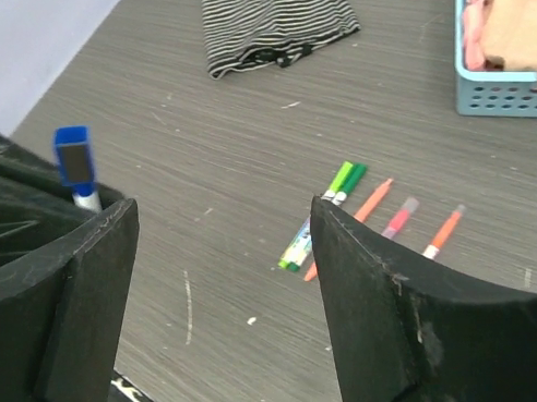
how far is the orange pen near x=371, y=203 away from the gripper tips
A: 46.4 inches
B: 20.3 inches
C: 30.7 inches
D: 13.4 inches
D
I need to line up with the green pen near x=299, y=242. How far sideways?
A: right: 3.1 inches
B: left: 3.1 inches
A
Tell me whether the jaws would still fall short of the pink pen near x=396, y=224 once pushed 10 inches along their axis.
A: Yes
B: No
B
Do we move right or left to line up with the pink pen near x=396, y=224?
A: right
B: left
A
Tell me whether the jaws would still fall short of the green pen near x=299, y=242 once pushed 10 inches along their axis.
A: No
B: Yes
A
